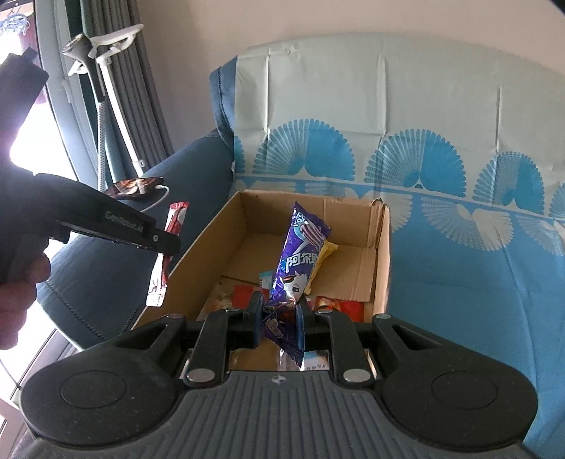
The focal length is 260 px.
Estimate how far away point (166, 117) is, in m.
1.008
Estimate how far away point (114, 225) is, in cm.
11.8
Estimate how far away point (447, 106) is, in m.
0.500
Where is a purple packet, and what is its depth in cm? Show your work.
Position in the image: (309, 231)
Endpoints: (280, 346), (309, 213)
Span in the image = √((309 - 280)² + (346 - 213)²) = 136 px
Actual span ≈ 7.3 cm
Depth = focal length · actual span / span in the image = 260 · 7.3 / 136 = 14.0 cm
